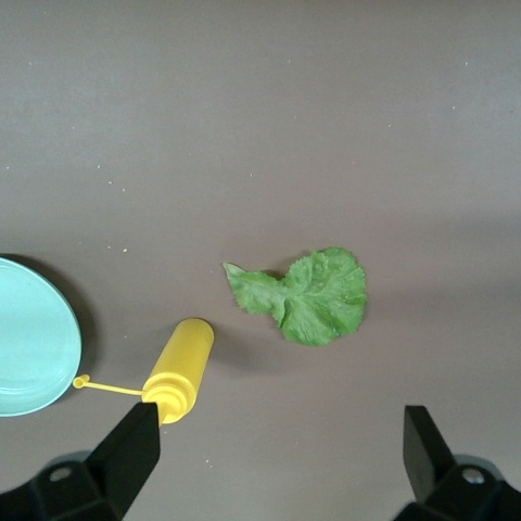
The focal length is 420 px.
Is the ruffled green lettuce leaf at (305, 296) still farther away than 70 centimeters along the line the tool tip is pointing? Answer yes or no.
No
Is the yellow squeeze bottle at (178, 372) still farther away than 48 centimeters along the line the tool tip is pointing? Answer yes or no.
No
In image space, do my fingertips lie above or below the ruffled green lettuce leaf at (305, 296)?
Below
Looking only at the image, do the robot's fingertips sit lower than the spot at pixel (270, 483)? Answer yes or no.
No
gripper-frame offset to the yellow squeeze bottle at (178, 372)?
0.111 meters left, then 0.067 meters down, then 0.215 meters forward
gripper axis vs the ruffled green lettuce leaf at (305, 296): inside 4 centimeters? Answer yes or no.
Yes
